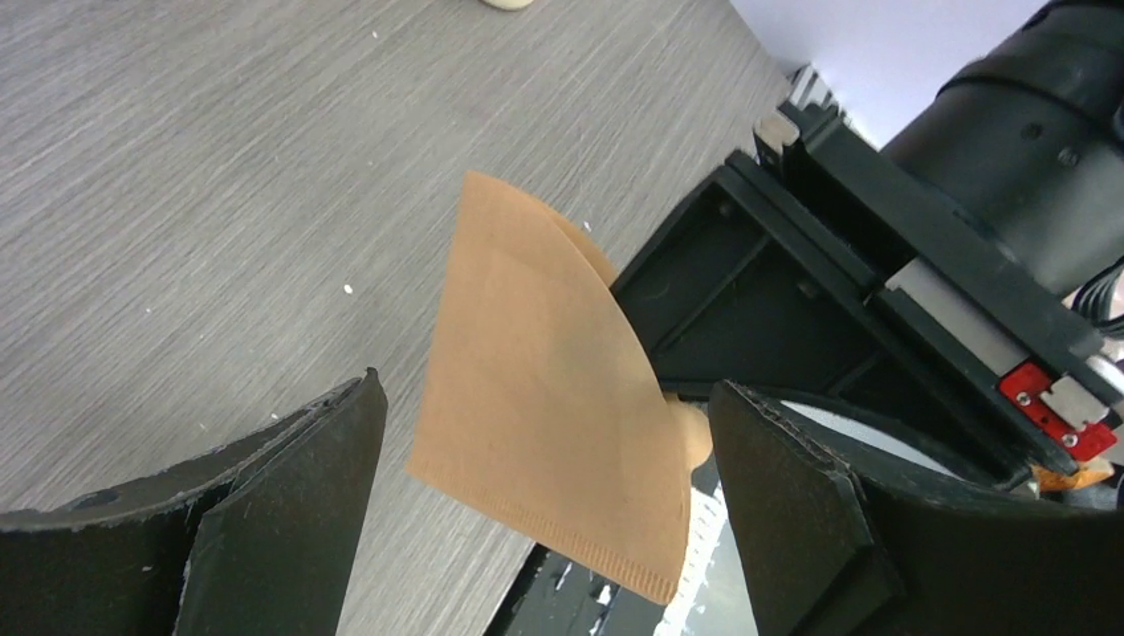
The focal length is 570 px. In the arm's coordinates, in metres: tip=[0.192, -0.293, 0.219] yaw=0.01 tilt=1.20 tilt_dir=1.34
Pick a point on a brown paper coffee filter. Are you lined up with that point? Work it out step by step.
Brown paper coffee filter: at (556, 443)
Going straight down, the gripper lands at: (468, 409)
Error right in the image ≈ 0.020 m
Error up in the image ≈ -0.012 m
Image right, in the arm's axes = (cos(yaw), sin(yaw)) = (cos(0.01), sin(0.01)) = (1.000, 0.010)
Image up, in the arm's axes = (-sin(yaw), cos(yaw)) = (-0.010, 1.000)
Move = error right * image right + error up * image up = 0.020 * (1.000, 0.010) + (-0.012) * (-0.010, 1.000) = (0.020, -0.012) m
New position = tip + move = (0.192, -0.293) + (0.020, -0.012) = (0.212, -0.305) m
Distance to move = sqrt(0.020^2 + (-0.012)^2) = 0.023 m
Lined up (within 0.02 m)? 0.023 >= 0.02, so no
